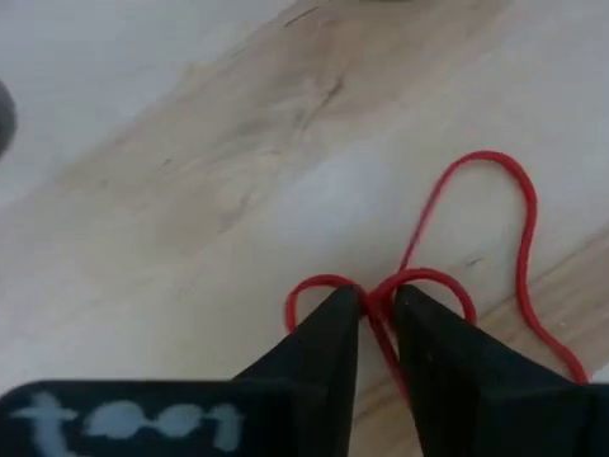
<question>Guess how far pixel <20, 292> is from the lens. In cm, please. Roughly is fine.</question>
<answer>Close to 11 cm.</answer>
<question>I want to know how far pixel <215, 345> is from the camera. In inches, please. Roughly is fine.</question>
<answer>It's 4 in away.</answer>
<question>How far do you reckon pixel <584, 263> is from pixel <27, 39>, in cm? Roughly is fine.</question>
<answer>It's about 16 cm.</answer>
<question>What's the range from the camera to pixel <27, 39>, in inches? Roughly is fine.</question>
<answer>I'd say 5 in.</answer>
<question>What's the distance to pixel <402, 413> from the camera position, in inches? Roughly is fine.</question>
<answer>Close to 4 in.</answer>
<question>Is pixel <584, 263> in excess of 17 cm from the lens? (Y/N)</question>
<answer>N</answer>
